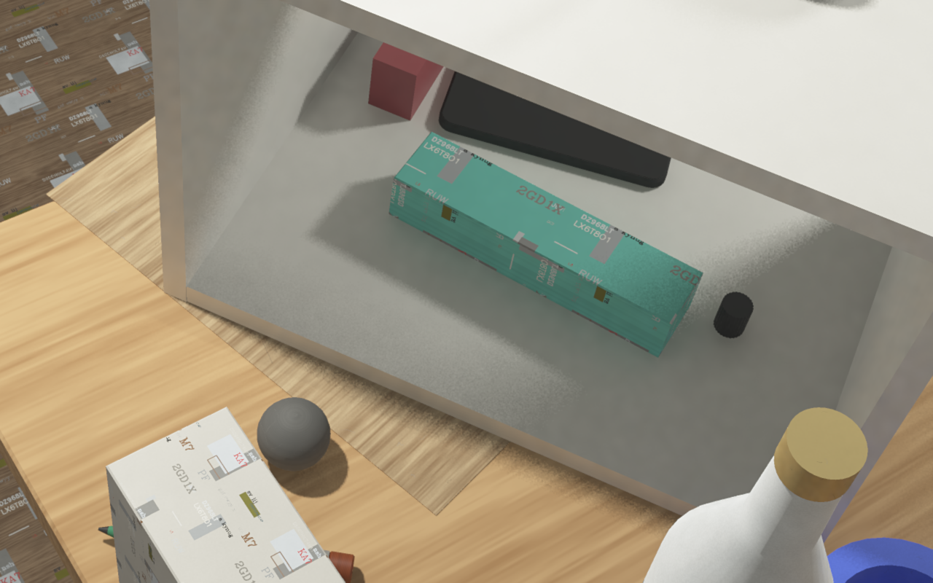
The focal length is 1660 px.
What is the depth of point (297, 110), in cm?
102.3
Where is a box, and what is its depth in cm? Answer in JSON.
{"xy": [544, 243], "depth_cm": 95.5}
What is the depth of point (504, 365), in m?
0.947
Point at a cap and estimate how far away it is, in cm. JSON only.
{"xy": [733, 315], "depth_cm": 96.0}
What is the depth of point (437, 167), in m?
0.978
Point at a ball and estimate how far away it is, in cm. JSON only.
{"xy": [293, 433], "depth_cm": 87.9}
